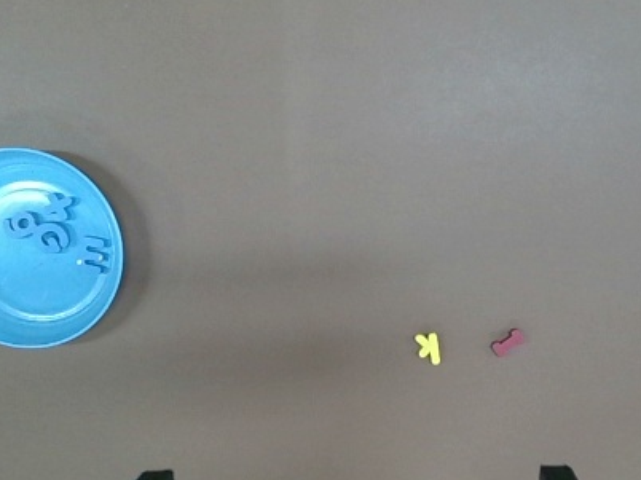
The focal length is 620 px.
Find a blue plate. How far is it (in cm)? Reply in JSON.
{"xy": [21, 240], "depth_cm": 61.2}
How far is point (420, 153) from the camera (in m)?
0.610
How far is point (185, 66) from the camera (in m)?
0.596
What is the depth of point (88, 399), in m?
0.648
